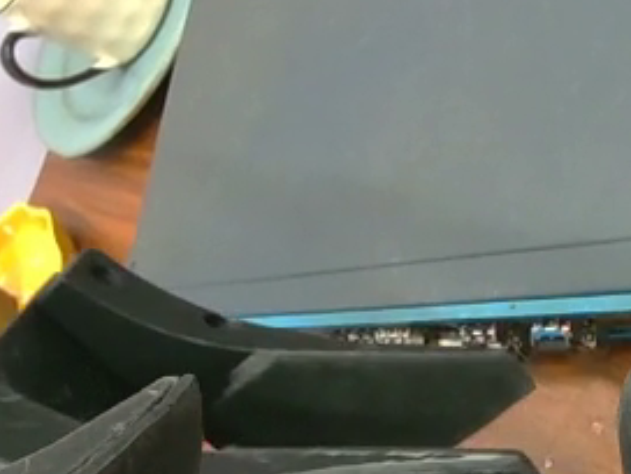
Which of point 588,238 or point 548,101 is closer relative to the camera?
point 588,238

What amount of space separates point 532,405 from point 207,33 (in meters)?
0.27

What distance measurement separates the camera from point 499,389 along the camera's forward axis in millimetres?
224

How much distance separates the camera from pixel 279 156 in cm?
39.6

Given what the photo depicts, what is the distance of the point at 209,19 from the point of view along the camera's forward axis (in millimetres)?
481

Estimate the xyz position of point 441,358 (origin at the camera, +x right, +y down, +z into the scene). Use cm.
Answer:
(3.1, 3.0, 22.3)

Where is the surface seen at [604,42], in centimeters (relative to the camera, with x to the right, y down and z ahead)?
(9.1, -6.1, 28.2)

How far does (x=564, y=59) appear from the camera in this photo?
11.49 inches

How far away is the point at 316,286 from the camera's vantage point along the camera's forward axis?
34.9cm

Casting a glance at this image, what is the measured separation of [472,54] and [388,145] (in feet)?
0.15

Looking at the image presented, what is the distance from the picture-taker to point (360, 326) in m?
0.33

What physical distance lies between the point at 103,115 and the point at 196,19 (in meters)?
0.15

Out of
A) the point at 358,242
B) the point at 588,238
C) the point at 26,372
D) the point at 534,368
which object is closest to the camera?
the point at 26,372

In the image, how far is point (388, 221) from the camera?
0.33m

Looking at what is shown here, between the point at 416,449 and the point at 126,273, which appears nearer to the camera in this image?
the point at 416,449

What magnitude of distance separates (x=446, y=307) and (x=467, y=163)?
0.05 meters

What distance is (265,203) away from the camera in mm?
393

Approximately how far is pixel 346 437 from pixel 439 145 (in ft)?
0.43

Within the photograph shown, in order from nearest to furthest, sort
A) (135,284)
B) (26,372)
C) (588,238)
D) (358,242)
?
(26,372), (135,284), (588,238), (358,242)

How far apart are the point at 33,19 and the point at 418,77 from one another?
0.32 metres

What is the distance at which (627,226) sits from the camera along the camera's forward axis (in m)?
0.25

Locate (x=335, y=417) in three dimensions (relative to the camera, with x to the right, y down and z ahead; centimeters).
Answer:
(0.5, 4.5, 22.9)
